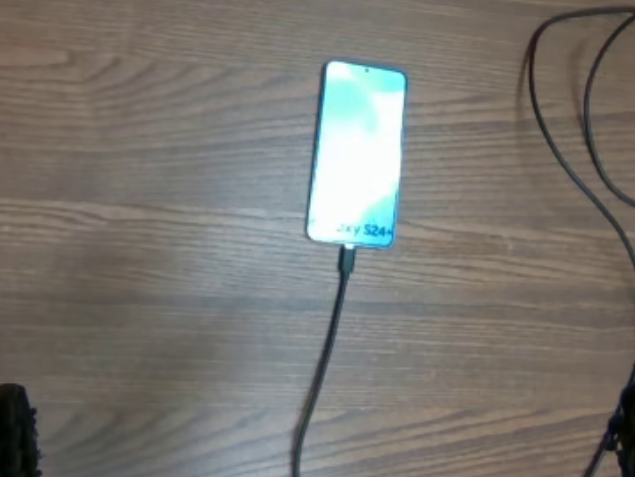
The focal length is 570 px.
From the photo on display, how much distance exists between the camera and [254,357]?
471 millimetres

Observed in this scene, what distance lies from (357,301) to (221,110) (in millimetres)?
197

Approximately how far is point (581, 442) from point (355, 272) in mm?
260

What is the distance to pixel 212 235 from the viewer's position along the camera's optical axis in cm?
46.9

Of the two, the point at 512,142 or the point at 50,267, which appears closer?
the point at 50,267

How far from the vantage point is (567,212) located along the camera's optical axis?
53.6 centimetres

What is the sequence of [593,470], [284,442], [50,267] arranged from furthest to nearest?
[593,470] > [284,442] > [50,267]

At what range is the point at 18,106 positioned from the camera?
1.459 feet

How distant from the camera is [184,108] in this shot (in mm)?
471

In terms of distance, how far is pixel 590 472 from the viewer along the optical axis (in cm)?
52.3

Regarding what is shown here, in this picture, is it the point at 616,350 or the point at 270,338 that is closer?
the point at 270,338

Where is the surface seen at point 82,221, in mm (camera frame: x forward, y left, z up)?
(450, 186, 13)

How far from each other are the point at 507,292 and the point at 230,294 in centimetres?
24.6

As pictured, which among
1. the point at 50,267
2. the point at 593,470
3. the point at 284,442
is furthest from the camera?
the point at 593,470

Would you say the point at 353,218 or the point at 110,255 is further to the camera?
the point at 353,218

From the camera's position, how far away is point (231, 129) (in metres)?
0.477

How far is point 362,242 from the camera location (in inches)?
19.13

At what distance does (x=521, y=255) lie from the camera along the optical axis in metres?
0.524

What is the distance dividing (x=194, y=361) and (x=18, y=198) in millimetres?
187

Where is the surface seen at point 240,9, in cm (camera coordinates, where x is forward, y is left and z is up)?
(48.5, 6.6, 19.7)

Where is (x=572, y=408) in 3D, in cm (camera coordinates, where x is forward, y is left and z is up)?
(52.5, -23.0, -15.4)

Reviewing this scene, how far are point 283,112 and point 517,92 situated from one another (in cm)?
22.4

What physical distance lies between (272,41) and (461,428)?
0.372 metres
